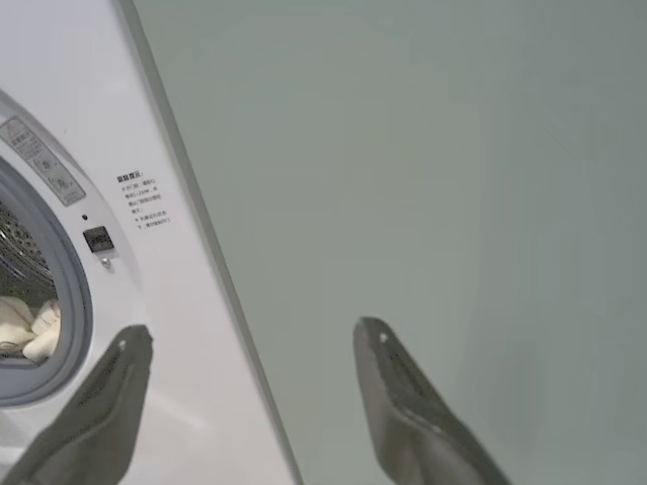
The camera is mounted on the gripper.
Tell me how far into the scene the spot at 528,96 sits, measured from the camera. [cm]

It's 34.0 cm away.

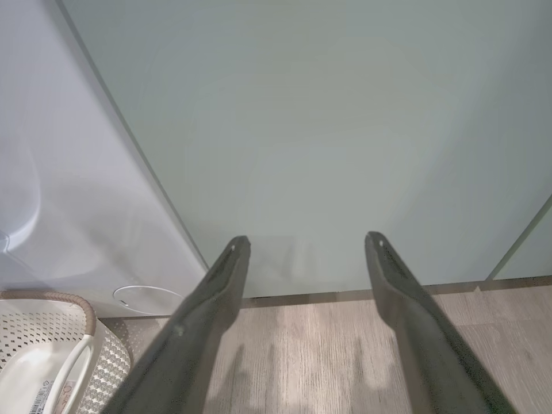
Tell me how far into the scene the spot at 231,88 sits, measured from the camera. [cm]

It's 19.8 cm away.

